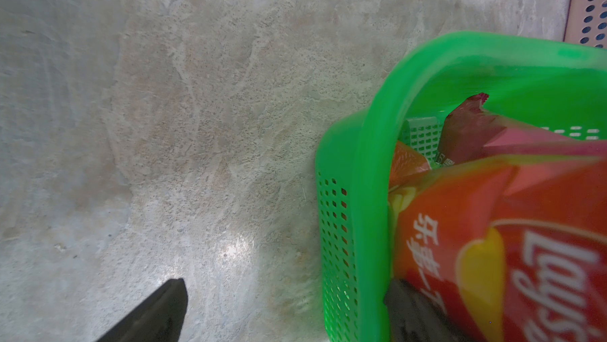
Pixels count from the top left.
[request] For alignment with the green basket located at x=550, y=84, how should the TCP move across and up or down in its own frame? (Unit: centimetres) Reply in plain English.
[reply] The in-plane displacement from the gripper axis to the green basket located at x=550, y=84 amounts to 19.5 cm to the right and 5.9 cm up.
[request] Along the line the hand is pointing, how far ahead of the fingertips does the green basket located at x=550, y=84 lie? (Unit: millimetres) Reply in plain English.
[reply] The approach depth from the fingertips to the green basket located at x=550, y=84 is about 110 mm.
